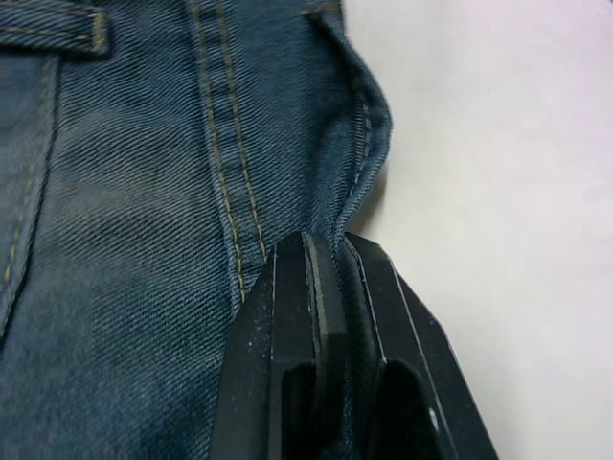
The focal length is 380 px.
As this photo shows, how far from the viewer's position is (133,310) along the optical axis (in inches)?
3.30

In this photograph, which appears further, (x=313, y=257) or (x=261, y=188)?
(x=261, y=188)

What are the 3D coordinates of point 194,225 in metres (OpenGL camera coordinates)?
(-0.028, 0.001, -0.095)

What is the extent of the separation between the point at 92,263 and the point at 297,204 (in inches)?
2.03

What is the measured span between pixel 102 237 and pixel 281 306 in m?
0.052

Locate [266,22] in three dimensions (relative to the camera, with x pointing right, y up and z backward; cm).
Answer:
(-1.2, 6.6, -11.9)

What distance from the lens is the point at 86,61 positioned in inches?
4.30

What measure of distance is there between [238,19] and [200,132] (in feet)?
0.138

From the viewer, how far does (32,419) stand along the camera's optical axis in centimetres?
7.3

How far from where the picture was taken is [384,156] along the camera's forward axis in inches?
4.15

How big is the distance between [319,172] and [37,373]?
81 millimetres

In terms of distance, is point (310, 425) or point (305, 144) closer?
point (310, 425)

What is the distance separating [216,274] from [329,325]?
39mm

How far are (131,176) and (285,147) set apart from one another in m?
0.041

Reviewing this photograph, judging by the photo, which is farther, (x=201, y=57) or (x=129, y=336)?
(x=201, y=57)

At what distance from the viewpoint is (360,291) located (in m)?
0.068

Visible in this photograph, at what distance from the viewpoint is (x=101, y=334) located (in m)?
0.081

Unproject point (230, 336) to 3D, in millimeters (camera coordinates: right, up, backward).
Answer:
(-13, -18, -64)

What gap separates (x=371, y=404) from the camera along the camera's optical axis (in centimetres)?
6.1

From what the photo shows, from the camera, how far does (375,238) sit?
0.114 m

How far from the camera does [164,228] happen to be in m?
0.093
